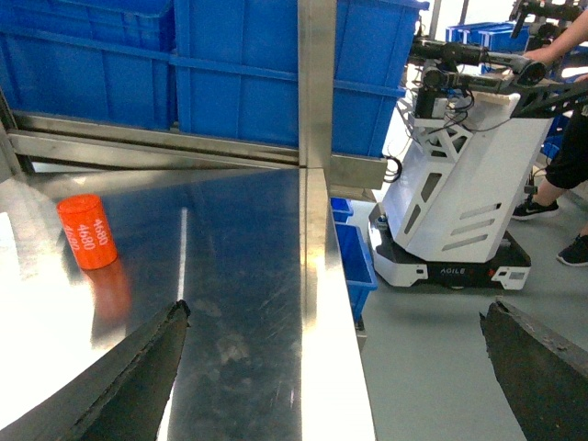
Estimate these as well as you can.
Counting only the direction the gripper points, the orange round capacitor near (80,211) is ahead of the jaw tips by 11.4 inches.
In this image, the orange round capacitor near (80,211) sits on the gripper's left.
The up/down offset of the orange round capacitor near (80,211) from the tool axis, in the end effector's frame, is 4.8 inches down.
